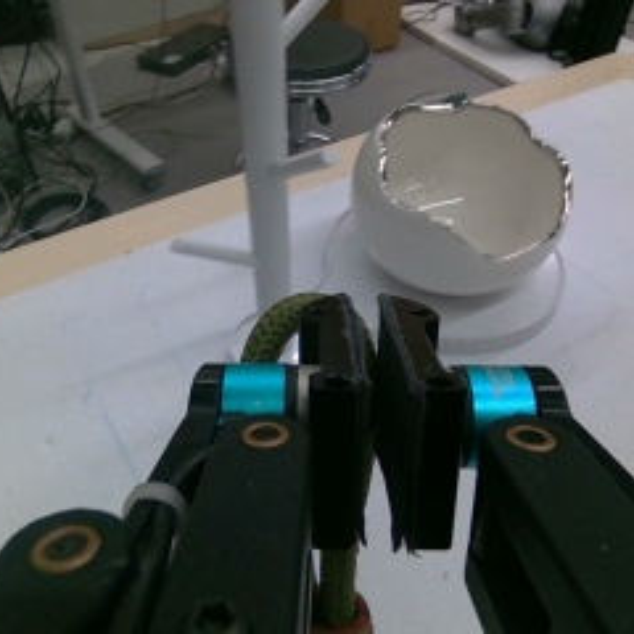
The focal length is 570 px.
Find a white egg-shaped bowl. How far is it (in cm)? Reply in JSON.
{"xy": [463, 186], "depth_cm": 39.6}
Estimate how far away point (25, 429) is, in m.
0.32
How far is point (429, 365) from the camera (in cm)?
8.4
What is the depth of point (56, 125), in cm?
180.9
